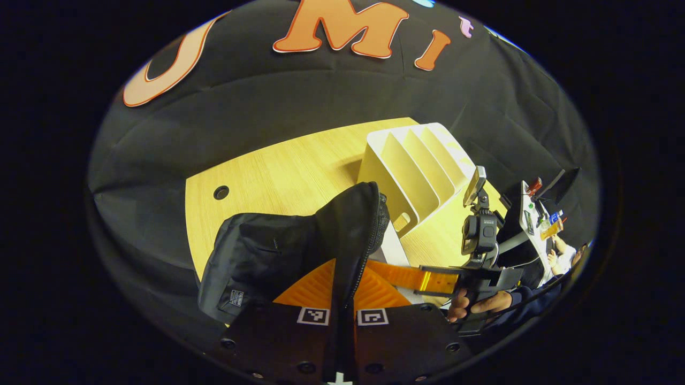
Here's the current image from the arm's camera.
<question>Find the real distance, not the image one, between the counter at [278, 171] and the schoolbag at [299, 246]. (in centimetres) Use a full sentence.</question>
<answer>The distance of the counter at [278, 171] from the schoolbag at [299, 246] is about 29 cm.</answer>
<question>Find the real distance, not the image one, between the spot at pixel [288, 230] and the spot at pixel [207, 274]. (in centimetres) Use a full sentence.</question>
<answer>The distance of the spot at pixel [288, 230] from the spot at pixel [207, 274] is about 21 cm.</answer>
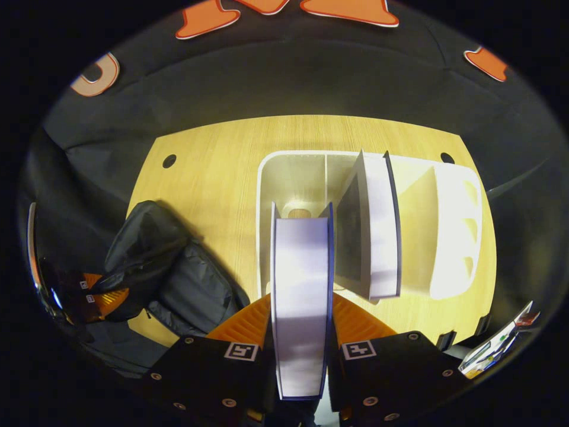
<question>Find the real distance, not the image one, between the schoolbag at [175, 279] and the bookshelf at [448, 226]. (in centimetres) Use a full sentence.</question>
<answer>The distance of the schoolbag at [175, 279] from the bookshelf at [448, 226] is about 56 cm.</answer>
<question>Find the real distance, not the image one, between the spot at pixel [320, 342] and the spot at pixel [267, 314]. (in centimetres) Use a full sentence.</question>
<answer>The distance of the spot at pixel [320, 342] from the spot at pixel [267, 314] is about 4 cm.</answer>
